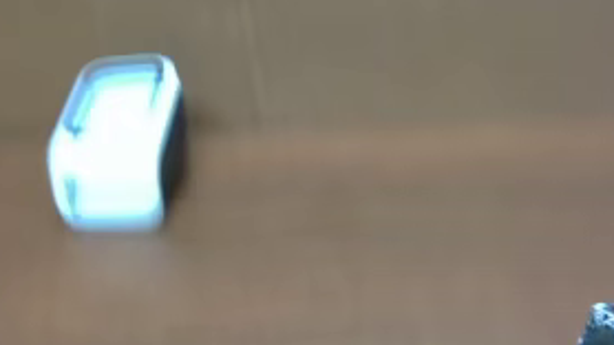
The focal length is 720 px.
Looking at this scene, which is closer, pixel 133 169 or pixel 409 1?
pixel 133 169

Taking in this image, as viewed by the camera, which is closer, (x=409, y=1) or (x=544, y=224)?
(x=544, y=224)

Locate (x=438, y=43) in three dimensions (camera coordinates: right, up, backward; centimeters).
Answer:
(11.2, 11.2, -62.2)

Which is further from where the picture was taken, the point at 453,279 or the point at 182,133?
the point at 182,133

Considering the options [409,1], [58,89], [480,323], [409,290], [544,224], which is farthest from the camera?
[58,89]

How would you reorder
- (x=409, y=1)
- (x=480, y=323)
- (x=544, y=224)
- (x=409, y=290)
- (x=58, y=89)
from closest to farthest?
(x=480, y=323), (x=409, y=290), (x=544, y=224), (x=409, y=1), (x=58, y=89)

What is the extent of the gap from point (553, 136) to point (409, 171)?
4.97 inches

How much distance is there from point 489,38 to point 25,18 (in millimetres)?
435

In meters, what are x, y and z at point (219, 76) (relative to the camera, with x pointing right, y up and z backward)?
(-0.083, 0.091, -0.669)

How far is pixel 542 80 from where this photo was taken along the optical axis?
0.624 metres

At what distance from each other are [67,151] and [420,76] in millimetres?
308

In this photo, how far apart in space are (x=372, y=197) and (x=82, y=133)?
9.12 inches

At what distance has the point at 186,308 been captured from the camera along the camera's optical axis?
466 millimetres

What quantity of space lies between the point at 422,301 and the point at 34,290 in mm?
263

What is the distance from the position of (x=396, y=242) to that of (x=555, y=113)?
22.1cm

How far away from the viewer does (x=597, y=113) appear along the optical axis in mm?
631

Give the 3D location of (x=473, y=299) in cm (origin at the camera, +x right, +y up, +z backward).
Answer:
(9.6, -7.3, -44.8)

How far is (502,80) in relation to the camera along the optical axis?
62.9 cm

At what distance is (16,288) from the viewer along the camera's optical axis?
0.500 m

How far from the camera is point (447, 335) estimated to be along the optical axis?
0.425m

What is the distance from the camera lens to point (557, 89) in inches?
24.66

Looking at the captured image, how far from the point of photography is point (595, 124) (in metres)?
0.620

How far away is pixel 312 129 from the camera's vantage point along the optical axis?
0.677 meters
